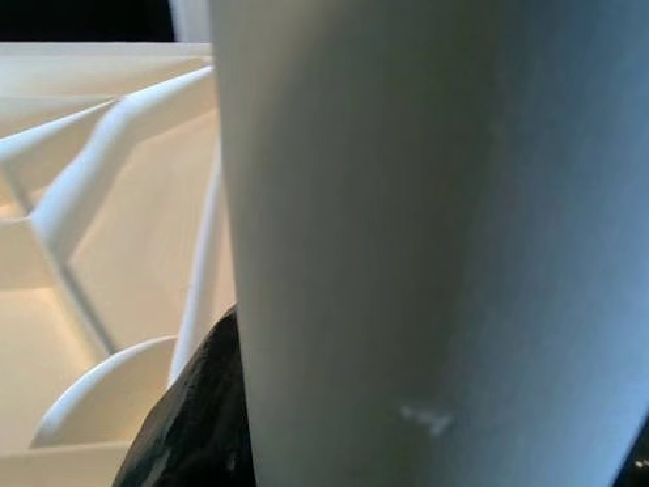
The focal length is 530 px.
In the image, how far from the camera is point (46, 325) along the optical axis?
183 mm

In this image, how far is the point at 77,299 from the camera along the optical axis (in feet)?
0.609

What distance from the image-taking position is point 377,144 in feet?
0.141

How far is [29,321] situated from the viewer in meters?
0.186

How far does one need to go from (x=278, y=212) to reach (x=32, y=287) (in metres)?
0.185

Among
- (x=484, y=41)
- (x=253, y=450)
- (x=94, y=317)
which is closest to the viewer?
(x=484, y=41)

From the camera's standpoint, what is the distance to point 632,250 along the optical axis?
0.046 meters

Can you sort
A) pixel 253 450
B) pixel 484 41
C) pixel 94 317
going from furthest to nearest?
pixel 94 317 > pixel 253 450 > pixel 484 41

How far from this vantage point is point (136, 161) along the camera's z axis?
12.26 inches

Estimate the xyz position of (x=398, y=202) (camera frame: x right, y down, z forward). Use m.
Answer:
(0.006, -0.003, 0.045)

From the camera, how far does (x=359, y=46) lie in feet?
0.134

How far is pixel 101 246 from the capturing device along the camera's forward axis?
0.224 metres

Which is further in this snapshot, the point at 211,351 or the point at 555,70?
the point at 211,351

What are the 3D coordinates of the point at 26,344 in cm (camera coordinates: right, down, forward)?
(-9.8, 3.4, 17.5)

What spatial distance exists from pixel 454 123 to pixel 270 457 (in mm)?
40

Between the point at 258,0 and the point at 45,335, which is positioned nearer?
the point at 258,0

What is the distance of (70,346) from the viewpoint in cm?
17.3

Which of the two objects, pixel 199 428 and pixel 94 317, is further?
pixel 94 317

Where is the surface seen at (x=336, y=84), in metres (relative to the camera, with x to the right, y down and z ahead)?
(0.001, -0.013, 0.042)

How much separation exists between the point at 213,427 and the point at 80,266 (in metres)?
0.169

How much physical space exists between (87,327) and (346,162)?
0.152 m

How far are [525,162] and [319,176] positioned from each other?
0.017m
